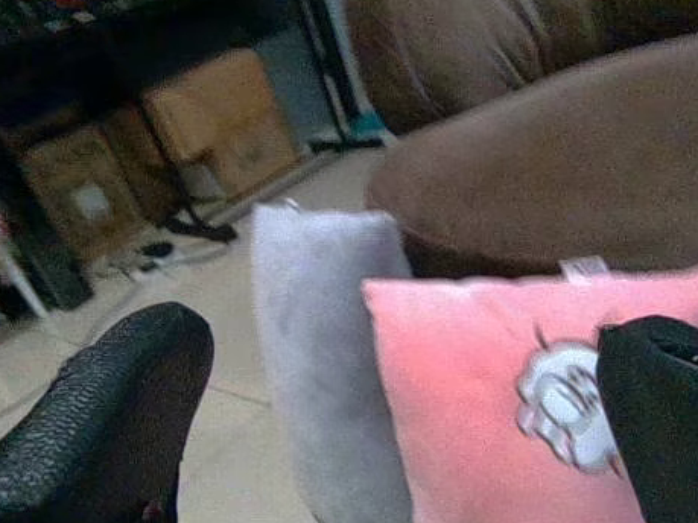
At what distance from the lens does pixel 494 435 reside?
1.428ft

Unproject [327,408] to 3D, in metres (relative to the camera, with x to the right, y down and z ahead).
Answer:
(-0.022, 0.153, 0.637)

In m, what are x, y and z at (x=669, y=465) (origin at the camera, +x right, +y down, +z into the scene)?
(0.042, 0.027, 0.078)

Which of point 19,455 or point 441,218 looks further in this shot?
point 441,218

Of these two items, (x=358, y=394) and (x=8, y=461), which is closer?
(x=8, y=461)

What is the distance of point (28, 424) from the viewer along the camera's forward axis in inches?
2.51

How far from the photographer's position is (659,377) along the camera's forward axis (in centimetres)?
8.1

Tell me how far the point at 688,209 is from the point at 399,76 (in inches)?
17.32

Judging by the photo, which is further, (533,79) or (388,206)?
(533,79)

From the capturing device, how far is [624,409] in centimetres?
9.2

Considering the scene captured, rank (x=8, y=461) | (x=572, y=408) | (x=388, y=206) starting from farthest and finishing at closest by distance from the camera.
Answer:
(x=388, y=206) → (x=572, y=408) → (x=8, y=461)

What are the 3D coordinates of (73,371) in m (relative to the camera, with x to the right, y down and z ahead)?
(-0.031, 0.013, 0.070)

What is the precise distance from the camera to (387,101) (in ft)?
2.68

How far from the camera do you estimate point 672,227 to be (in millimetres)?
437

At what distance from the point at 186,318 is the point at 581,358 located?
354 millimetres

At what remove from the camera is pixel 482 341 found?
0.45 meters

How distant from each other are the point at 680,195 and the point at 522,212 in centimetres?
12.0

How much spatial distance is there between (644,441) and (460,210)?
49.2 cm

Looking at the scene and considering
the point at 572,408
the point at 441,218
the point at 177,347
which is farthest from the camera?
the point at 441,218

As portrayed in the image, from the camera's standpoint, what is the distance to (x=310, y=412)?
25.72 inches

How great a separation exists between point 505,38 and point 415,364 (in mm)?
526

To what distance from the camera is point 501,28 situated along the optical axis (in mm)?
821

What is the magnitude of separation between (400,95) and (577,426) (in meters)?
0.52
